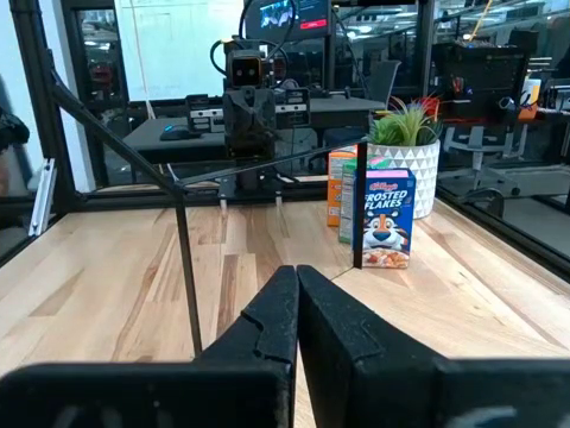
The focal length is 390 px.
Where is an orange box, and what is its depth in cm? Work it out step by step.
Location: (341, 155)
Opposite edges: (336, 224), (343, 147)
Apparent size = √((343 - 336)² + (224 - 147)²) = 77 px
Physical size ≈ 12.5 cm
Depth = focal length × physical size / apparent size = 390 × 12.5 / 77 = 63.3 cm
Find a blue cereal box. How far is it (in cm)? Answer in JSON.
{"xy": [391, 183], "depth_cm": 47.0}
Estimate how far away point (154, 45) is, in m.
3.27
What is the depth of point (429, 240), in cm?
57.5
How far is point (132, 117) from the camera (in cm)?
348.6
